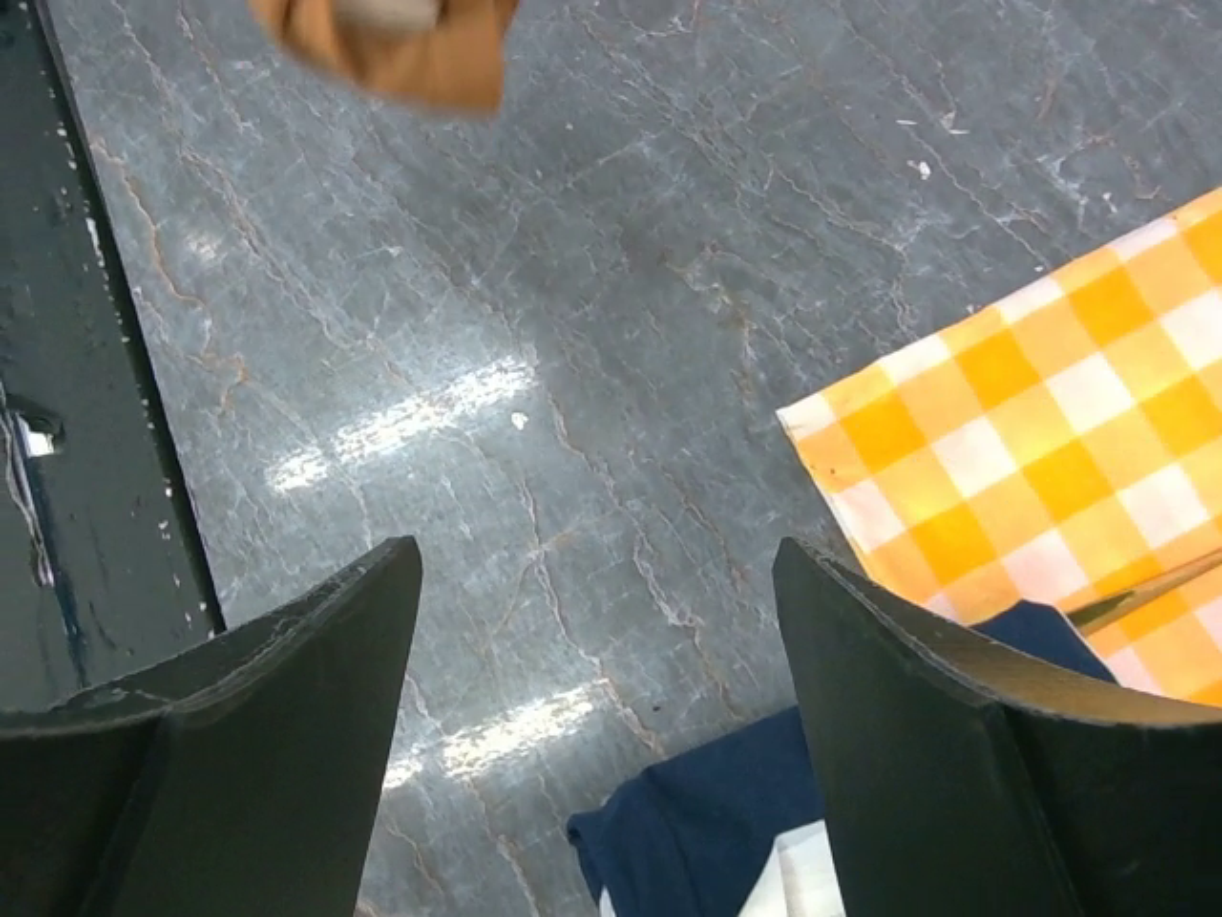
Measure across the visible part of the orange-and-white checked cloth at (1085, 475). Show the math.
Real span ≈ 12.0 cm
Edge pixels: (999, 302), (1139, 582)
Span in pixels = √((1139 − 999)² + (582 − 302)²) = 313 px
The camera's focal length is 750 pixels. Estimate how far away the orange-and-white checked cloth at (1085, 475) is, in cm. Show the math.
Depth = focal length × real span ÷ span in pixels = 750 × 12.0 ÷ 313 = 28.8 cm
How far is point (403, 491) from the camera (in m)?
0.318
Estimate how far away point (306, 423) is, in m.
0.327
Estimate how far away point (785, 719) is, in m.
0.283
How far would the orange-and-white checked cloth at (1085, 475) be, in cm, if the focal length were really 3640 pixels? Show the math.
Depth = focal length × real span ÷ span in pixels = 3640 × 12.0 ÷ 313 = 139.6 cm
